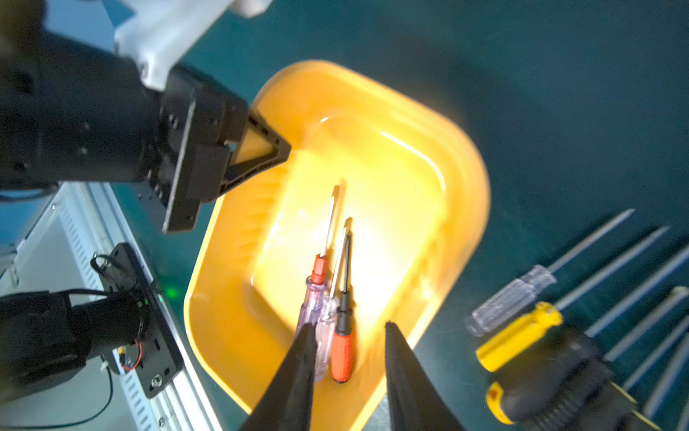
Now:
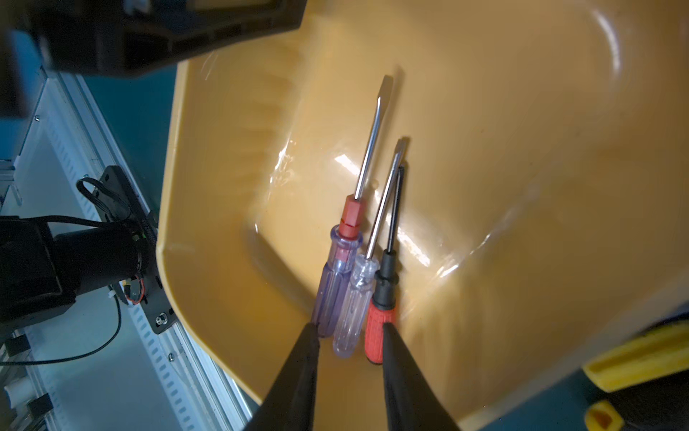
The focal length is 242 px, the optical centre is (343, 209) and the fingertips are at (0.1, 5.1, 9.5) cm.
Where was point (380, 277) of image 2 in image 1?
[339, 310]
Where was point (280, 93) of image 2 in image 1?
[274, 191]
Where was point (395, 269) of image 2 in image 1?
[349, 304]
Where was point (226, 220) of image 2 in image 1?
[232, 276]
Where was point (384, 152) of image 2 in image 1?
[338, 227]
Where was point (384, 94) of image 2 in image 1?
[335, 195]
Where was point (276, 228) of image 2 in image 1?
[266, 282]
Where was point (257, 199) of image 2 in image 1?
[253, 261]
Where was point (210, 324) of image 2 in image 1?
[213, 358]
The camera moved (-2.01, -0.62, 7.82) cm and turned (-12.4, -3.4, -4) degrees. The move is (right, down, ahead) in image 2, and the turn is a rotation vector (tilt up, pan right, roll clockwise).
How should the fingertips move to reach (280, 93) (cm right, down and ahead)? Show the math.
Same point in image 1: (274, 191)
Lens distortion: small, but non-square pixels can throw off triangulation
Depth ≈ 14.4 cm
Right of the camera ≈ -3.7 cm
Down from the camera ≈ -6.4 cm
From the fingertips = (right, down, depth) - fingertips = (-3.7, -6.4, 14.4) - (0.1, 5.1, 9.5) = (-3.8, -11.5, 4.9) cm
Between the fingers? no
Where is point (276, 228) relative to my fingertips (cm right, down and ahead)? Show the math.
Same point in image 1: (266, 282)
Lens distortion: small
With the camera's turn undone = (266, 282) rotated by (12.4, 3.4, 4) degrees = (281, 222)
Disparity in y = 222 - 228 = -6 px, too small to triangulate
Depth ≈ 18.5 cm
Right of the camera = (x - centre x) * depth / focal length = (276 - 343) * 18.5 / 242 = -5.1 cm
Down from the camera = (y - centre y) * depth / focal length = (228 - 209) * 18.5 / 242 = 1.5 cm
From the fingertips = (right, down, depth) - fingertips = (-5.1, 1.5, 18.5) - (0.1, 5.1, 9.5) = (-5.2, -3.6, 9.0) cm
Between the fingers? no
